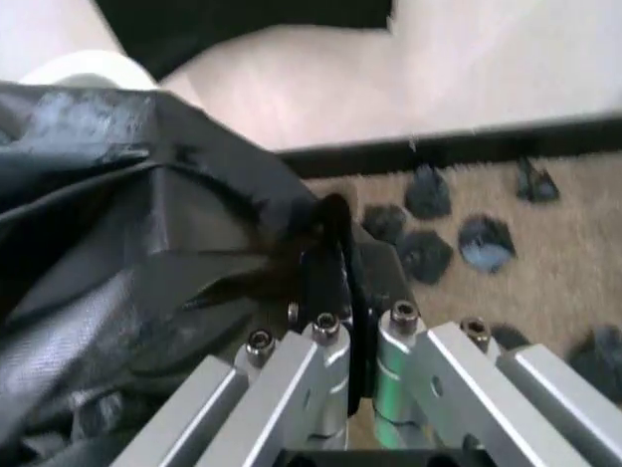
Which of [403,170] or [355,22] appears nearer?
[355,22]

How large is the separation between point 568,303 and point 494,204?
12.7 centimetres

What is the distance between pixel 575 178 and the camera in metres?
0.441

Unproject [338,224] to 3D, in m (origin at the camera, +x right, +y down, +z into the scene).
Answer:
(0.011, -0.003, 0.136)

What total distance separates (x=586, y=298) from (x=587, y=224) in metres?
0.080

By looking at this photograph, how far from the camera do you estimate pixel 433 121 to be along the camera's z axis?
17.80 inches

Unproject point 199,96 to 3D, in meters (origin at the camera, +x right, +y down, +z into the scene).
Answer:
(-0.164, -0.151, 0.470)

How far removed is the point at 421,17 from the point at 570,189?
0.905ft

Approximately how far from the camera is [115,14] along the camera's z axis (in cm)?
32.9

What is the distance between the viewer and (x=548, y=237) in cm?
41.7

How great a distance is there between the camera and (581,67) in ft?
1.233

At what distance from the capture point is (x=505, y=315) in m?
0.390

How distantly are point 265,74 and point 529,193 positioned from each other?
0.380m

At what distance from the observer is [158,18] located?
13.46 inches

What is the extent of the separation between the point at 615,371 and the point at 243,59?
1.632 ft

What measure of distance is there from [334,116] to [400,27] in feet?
0.418

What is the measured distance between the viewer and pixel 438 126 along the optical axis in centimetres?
45.7

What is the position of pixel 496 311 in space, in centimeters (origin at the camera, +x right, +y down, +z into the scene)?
(22.6, 7.1, 39.5)

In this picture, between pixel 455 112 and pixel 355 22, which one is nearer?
pixel 355 22

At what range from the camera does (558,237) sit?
0.414 meters
